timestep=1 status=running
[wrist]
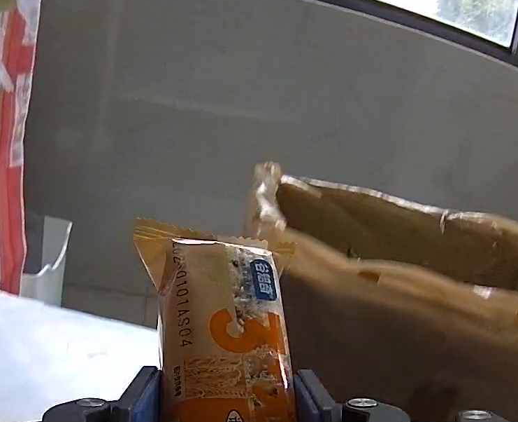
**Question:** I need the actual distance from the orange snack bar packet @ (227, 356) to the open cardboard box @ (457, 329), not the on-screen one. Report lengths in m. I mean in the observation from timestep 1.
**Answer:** 0.16

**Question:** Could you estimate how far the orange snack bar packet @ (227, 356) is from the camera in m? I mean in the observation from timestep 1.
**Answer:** 0.13

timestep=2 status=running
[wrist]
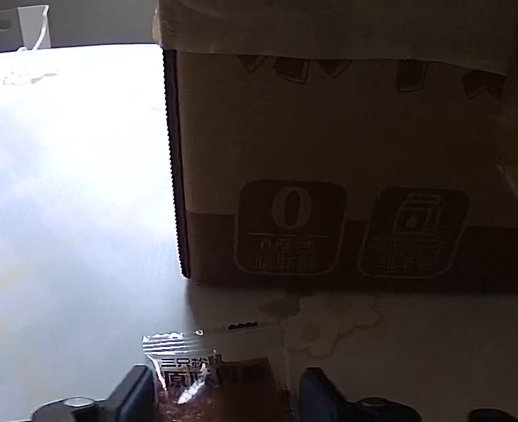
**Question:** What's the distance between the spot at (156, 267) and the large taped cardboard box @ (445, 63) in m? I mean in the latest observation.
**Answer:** 0.13

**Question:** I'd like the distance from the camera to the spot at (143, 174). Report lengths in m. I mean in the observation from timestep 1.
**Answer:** 1.50

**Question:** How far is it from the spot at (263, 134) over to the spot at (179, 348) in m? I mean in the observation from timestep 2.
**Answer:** 0.08

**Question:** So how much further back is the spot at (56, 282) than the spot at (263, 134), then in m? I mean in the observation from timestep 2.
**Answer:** 0.04

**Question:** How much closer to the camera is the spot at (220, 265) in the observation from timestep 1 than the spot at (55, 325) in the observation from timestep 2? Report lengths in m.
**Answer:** 0.04

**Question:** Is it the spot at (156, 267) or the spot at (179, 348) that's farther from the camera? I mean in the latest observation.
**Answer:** spot at (156, 267)

